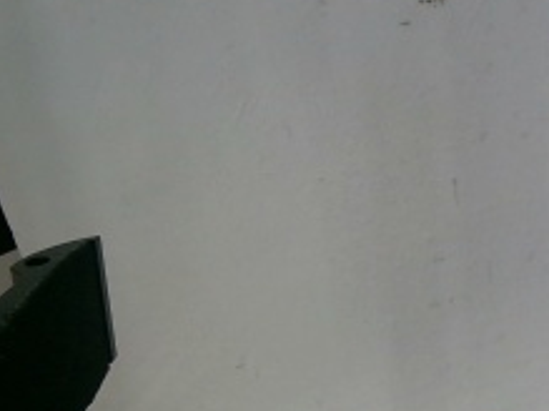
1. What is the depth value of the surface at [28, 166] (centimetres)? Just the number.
28.8
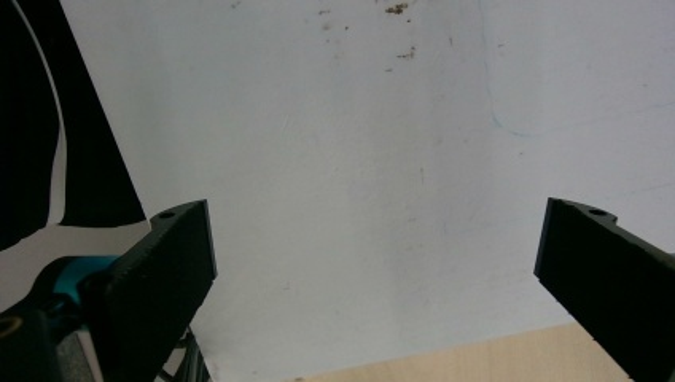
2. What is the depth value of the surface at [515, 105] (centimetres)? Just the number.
27.6
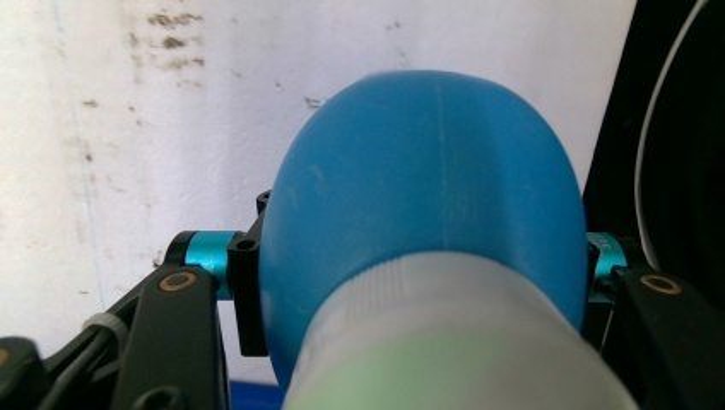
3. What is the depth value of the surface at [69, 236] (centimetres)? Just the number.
23.3
